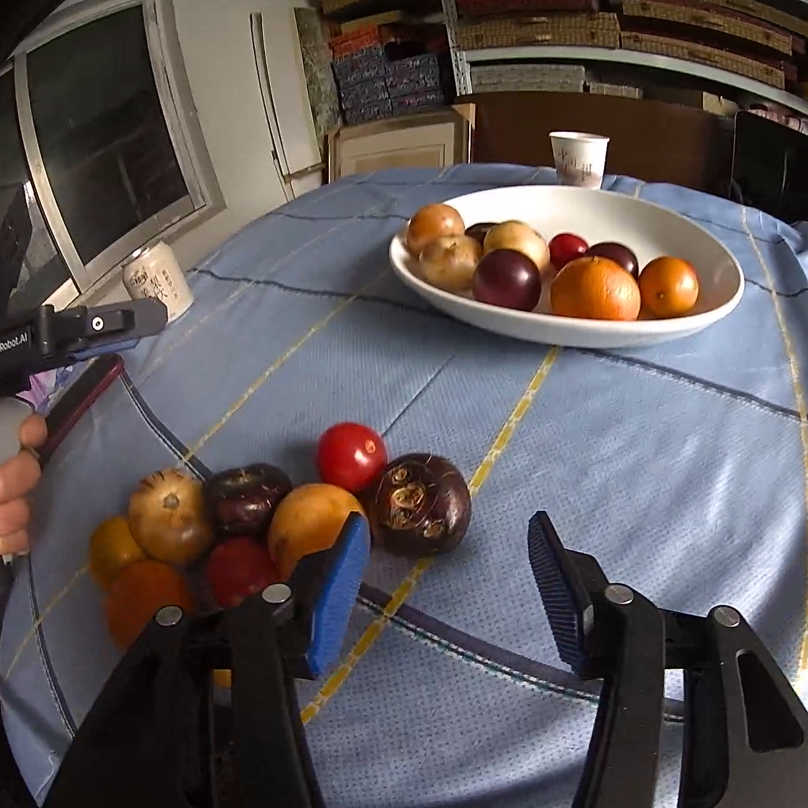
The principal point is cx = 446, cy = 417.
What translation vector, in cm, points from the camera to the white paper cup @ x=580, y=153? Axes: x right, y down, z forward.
[15.0, -31.3, 34.2]
